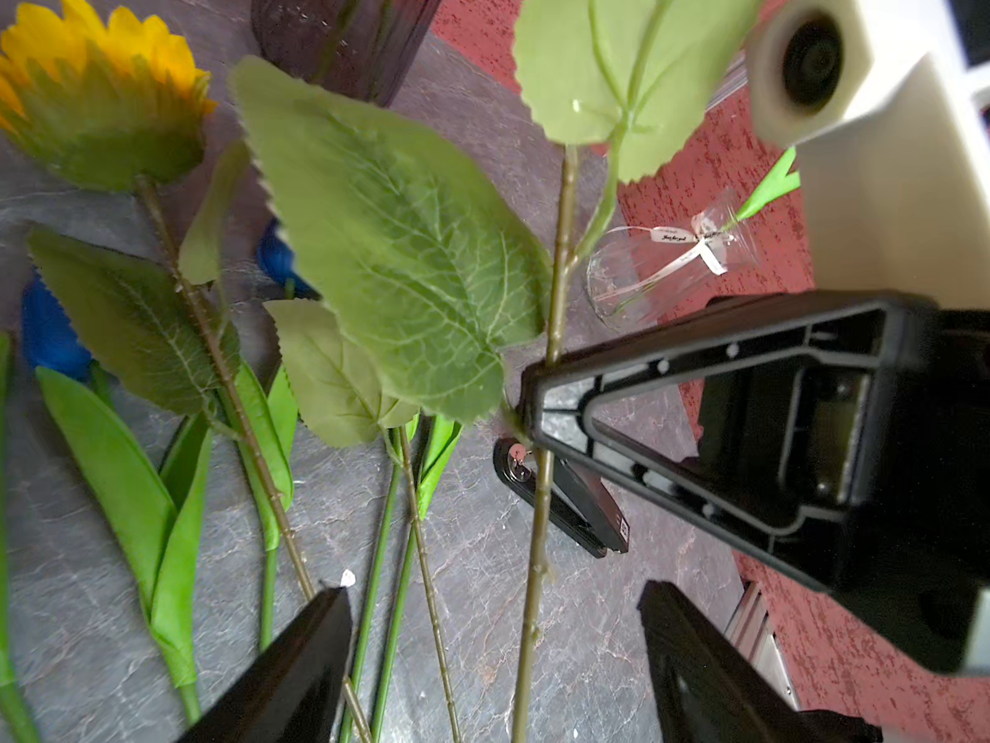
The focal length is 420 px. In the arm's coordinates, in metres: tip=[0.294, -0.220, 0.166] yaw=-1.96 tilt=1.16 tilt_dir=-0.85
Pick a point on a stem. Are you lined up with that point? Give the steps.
Stem: pixel (557, 302)
Going straight down, the gripper lands at: (254, 607)
Gap right in the image ≈ -0.003 m
Gap up in the image ≈ 0.065 m
Image right, in the arm's axes = (cos(yaw), sin(yaw)) = (cos(-1.96), sin(-1.96)) = (-0.379, -0.925)
Image up, in the arm's axes = (-sin(yaw), cos(yaw)) = (0.925, -0.379)
Move = gap right · image right + gap up · image up = -0.003 · (-0.379, -0.925) + 0.065 · (0.925, -0.379) = (0.061, -0.022) m
Goal = tip + move = (0.294, -0.220) + (0.061, -0.022) = (0.355, -0.242) m
Distance to move = √(0.061² + (-0.022)²) = 0.065 m
Lined up (within 0.02 m)? 0.065 ≥ 0.02, so no
